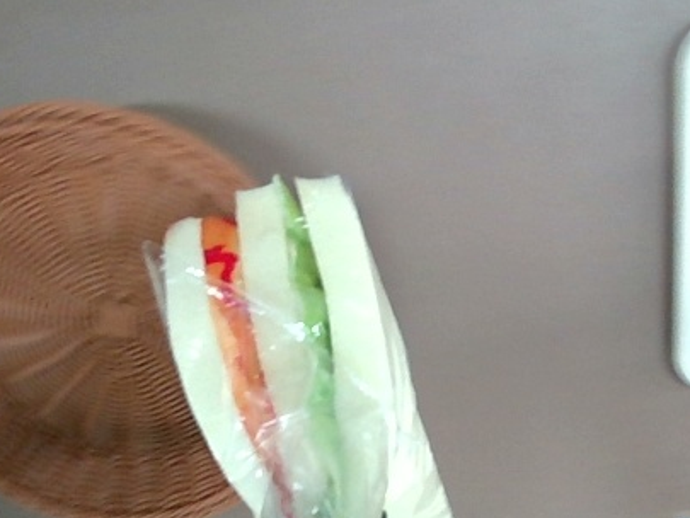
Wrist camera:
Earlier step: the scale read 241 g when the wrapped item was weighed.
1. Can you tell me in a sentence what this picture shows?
A sandwich in clear plastic wrapping is seen close up, partly over a round brown woven basket on a greyish surface.
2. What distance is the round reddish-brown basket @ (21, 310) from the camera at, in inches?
Roughly 19.2 inches.
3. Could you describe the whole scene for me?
A clear-wrapped sandwich with pale bread and layers of orange-red and green filling is in the foreground. Behind it on the left is a round, brown woven basket on a plain greyish surface. The edge of a white object with rounded corners shows at the right side.
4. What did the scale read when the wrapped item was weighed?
241 g
